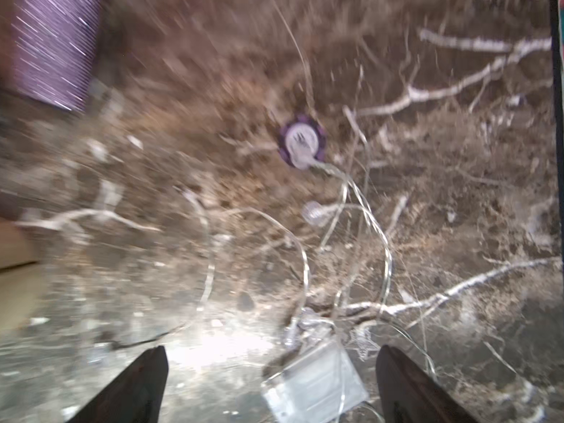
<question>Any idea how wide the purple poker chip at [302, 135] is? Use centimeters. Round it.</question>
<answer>4cm</answer>
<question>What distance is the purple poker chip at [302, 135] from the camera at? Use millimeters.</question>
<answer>206mm</answer>
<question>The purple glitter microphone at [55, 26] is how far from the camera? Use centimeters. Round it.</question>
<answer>17cm</answer>
